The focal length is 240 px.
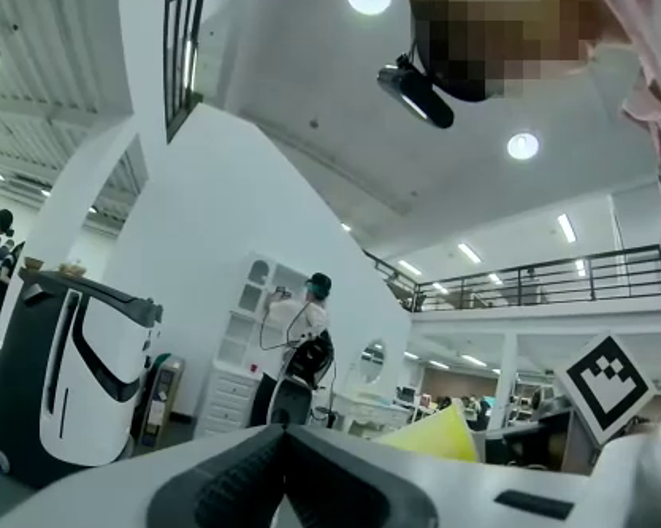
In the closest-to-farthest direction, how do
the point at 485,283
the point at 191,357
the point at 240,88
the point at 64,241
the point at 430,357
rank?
the point at 64,241 < the point at 191,357 < the point at 240,88 < the point at 485,283 < the point at 430,357

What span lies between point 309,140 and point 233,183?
12.486 feet

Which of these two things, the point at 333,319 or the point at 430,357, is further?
the point at 430,357

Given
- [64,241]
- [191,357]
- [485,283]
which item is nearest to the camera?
[64,241]

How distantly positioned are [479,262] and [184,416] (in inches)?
327.68

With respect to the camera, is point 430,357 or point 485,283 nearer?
point 485,283

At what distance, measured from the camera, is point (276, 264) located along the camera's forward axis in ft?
7.79

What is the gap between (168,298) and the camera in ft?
6.27

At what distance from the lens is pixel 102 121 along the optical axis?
118.2 cm

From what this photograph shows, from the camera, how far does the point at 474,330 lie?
14.614ft

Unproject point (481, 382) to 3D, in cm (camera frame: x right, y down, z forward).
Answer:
(465.7, 330.0, 624.8)

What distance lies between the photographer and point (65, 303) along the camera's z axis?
60.6cm

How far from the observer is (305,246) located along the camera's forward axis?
2.82 m

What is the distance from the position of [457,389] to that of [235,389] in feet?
24.26

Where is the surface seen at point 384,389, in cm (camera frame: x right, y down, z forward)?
(80.0, 168.7, 303.8)

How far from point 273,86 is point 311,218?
3595 mm

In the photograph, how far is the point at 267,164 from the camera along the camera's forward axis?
9.377 feet

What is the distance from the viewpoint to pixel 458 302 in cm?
581.4

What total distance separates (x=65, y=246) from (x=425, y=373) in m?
8.96

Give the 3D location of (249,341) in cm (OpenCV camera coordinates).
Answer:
(-75.2, 72.7, 207.8)

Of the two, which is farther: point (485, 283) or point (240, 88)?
point (485, 283)

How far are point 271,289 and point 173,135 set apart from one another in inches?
89.16

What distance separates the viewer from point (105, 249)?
11.155 feet
